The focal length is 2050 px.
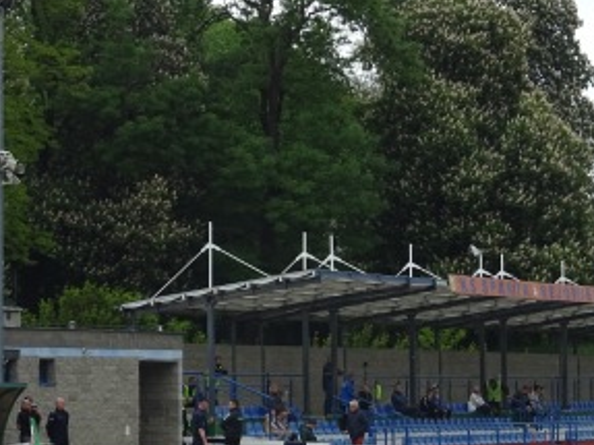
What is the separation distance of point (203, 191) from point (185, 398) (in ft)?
74.0

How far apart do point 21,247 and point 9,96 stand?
16.8ft

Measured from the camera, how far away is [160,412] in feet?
174

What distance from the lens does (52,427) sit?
44218mm

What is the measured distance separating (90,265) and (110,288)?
2426 millimetres

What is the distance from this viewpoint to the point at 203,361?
63.1 metres

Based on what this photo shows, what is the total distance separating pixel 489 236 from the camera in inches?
3119

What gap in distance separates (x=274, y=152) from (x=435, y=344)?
9272mm

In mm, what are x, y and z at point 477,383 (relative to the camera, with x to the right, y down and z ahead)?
(6372, 5713, 72788)

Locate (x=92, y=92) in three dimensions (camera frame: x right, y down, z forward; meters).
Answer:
(-7.25, -4.61, 72.61)

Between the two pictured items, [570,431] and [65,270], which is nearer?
[570,431]

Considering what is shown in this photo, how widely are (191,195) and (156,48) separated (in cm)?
583

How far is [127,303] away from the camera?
5888 centimetres

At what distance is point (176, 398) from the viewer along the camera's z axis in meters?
52.9

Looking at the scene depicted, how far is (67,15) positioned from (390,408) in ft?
64.4

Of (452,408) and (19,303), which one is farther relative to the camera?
(19,303)

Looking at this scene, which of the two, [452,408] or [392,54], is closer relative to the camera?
[452,408]

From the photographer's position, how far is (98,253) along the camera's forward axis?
241 feet

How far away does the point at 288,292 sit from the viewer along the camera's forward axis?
167ft

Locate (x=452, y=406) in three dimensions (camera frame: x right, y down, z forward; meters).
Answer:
(4.86, 5.77, 64.41)

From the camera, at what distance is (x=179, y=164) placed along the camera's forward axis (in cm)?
7521
